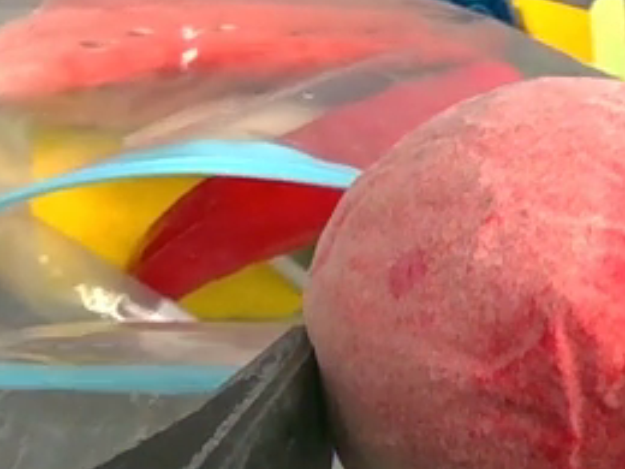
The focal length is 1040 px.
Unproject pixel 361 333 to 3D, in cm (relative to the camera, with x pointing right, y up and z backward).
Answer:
(0.6, -1.1, -12.1)

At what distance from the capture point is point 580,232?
109 millimetres

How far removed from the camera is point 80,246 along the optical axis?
0.992ft

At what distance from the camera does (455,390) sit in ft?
0.366

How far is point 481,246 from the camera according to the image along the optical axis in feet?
0.369

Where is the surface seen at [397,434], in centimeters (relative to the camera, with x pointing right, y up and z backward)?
(1.0, -2.2, -11.7)

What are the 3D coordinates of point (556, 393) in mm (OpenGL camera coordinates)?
(25, -17, -106)

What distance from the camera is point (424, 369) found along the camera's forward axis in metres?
0.114

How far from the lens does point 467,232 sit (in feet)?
0.375

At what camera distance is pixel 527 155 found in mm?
117

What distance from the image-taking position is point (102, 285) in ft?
1.000

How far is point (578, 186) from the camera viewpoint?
4.44 inches
